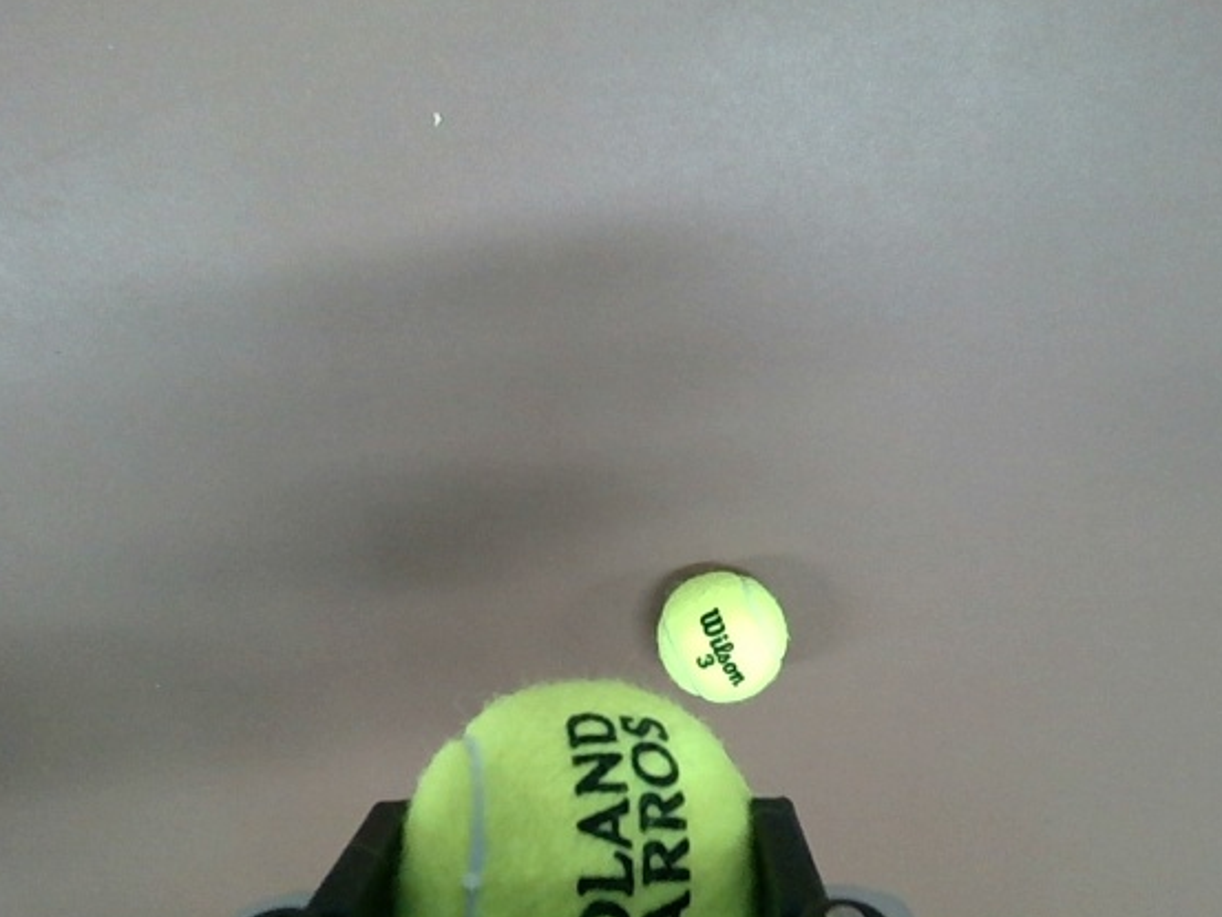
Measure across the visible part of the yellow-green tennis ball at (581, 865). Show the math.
Actual span ≈ 5.4 cm
Edge pixels: (401, 865), (752, 865)
Apparent span = 752 - 401 = 351 px
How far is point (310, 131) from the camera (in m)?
0.406
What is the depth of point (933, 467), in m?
0.450
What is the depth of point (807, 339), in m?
0.430
